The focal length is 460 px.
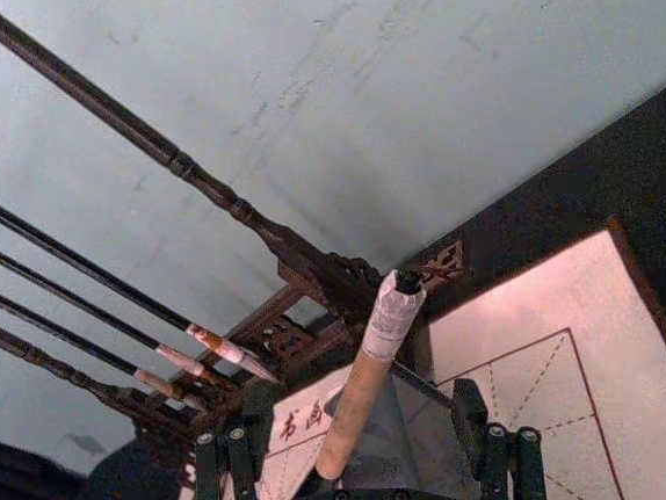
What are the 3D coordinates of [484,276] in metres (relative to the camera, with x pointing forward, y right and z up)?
(0.319, 0.107, -0.019)

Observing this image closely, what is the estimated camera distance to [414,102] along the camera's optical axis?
0.32 metres

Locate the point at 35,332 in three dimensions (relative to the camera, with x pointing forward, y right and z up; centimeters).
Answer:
(59.4, -38.5, -10.7)

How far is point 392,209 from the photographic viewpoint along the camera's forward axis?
38.8 cm

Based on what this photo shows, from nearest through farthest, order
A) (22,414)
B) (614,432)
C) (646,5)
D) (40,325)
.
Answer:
(614,432) → (646,5) → (40,325) → (22,414)

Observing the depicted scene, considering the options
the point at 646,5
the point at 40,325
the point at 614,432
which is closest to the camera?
the point at 614,432

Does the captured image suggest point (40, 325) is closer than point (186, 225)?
Yes

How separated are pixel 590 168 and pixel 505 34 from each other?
0.10 metres

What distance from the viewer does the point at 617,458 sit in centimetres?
18.6

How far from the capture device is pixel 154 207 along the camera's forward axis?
0.42 m

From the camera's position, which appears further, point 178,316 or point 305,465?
point 305,465

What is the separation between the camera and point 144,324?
0.54 m

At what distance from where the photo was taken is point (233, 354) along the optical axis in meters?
0.33

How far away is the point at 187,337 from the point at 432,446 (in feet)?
1.26

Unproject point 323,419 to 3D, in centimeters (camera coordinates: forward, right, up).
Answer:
(36.9, -0.8, -13.7)

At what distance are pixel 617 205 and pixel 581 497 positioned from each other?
6.46 inches

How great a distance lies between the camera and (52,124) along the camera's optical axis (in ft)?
1.23

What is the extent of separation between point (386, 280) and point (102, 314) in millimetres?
249

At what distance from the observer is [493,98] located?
12.37 inches

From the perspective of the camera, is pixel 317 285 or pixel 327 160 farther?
pixel 327 160

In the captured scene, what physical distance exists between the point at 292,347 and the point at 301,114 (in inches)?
6.82

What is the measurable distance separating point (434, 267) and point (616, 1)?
0.21m

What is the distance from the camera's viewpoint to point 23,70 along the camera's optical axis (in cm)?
34.5
